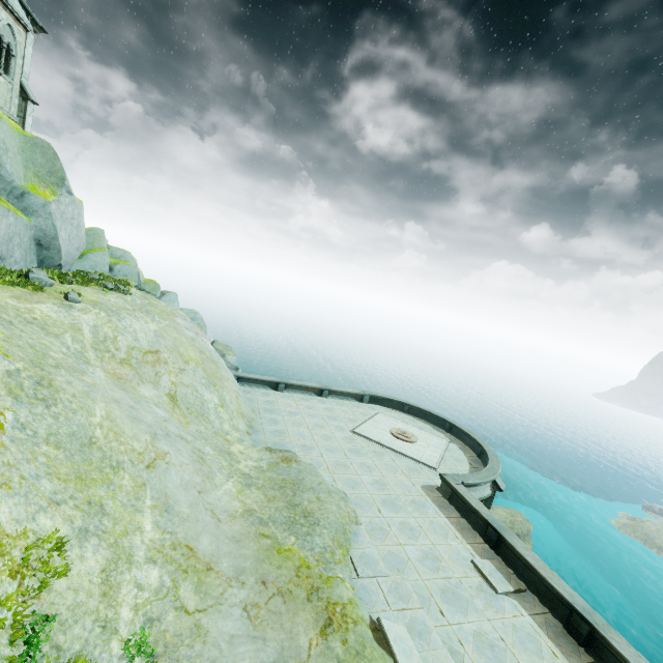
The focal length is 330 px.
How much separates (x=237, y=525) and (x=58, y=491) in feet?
17.2

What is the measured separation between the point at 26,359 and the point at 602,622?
1871 centimetres

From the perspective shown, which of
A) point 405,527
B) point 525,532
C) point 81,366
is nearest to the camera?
point 81,366

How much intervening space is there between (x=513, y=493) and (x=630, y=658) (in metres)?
45.1

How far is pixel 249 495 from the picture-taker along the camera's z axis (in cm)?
1238

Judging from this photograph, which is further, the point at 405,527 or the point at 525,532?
the point at 525,532

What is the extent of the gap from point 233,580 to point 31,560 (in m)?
4.57

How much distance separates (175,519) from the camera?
9.60m

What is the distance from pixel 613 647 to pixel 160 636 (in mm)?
12263

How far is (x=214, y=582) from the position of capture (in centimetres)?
855

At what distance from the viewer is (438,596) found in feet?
35.3

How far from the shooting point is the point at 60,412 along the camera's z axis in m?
8.86

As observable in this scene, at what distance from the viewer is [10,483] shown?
6.72 meters

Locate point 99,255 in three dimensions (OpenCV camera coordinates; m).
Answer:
(-15.17, -4.99, 21.72)

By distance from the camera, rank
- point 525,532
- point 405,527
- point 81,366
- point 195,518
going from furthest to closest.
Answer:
point 525,532
point 405,527
point 81,366
point 195,518

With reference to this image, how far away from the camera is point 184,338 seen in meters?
19.3

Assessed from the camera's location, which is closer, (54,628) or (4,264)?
(54,628)

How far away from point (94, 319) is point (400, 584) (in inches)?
614

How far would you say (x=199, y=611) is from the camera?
781cm

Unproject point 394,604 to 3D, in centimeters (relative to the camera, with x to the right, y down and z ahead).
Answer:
(188, 817, 992)

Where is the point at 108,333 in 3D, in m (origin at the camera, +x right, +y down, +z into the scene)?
(-9.63, 0.07, 14.30)

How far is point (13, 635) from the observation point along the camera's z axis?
18.6ft
